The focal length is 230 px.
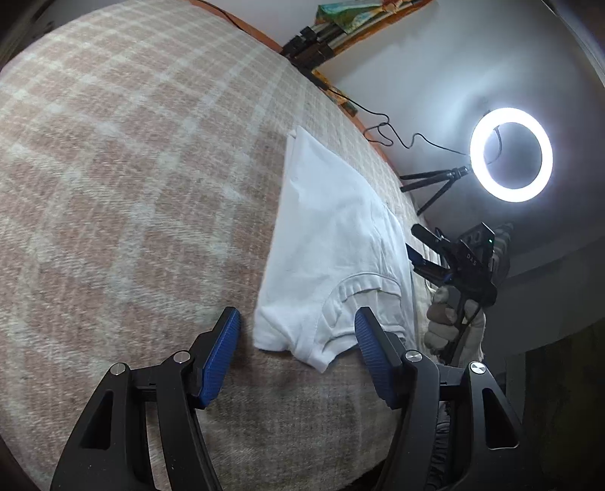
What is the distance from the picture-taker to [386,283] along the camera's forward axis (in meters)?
0.208

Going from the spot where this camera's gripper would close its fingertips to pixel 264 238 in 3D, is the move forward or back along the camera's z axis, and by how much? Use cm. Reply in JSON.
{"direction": "forward", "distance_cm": 2.6}

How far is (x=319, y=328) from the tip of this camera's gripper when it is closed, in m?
0.021

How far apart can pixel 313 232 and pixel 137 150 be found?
0.131 metres

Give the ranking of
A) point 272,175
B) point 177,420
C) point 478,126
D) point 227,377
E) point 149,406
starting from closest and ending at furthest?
point 177,420, point 149,406, point 227,377, point 272,175, point 478,126

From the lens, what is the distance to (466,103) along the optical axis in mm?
373

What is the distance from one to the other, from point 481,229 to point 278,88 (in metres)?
0.358

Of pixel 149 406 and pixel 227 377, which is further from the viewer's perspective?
pixel 227 377

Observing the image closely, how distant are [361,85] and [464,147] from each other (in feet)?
1.159

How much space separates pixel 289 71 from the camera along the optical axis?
0.293 metres

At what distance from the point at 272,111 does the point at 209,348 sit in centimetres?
23.0

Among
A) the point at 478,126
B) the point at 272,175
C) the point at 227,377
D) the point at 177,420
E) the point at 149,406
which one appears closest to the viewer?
the point at 177,420

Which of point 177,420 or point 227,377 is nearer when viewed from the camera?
point 177,420

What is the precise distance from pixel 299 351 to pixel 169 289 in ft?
0.259

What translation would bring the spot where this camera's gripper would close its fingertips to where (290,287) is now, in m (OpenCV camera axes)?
(-0.004, -0.013, 0.008)

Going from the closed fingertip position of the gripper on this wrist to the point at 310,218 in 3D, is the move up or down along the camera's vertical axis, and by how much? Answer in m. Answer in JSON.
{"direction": "up", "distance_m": 0.058}

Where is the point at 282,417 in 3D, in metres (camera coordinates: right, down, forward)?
(-0.010, 0.103, 0.116)

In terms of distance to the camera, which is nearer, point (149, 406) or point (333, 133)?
point (149, 406)

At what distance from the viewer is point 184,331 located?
0.322 ft

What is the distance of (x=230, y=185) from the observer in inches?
5.87

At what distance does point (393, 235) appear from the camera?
10.74 inches

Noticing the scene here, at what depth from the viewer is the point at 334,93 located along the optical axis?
39.9 centimetres

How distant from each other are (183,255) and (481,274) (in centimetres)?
33.7

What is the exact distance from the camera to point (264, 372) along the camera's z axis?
121mm

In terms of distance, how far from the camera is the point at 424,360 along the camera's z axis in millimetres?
67

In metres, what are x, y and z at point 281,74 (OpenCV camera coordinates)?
(-0.024, -0.259, 0.268)

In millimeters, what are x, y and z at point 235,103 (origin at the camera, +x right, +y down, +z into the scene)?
(-58, -136, 177)
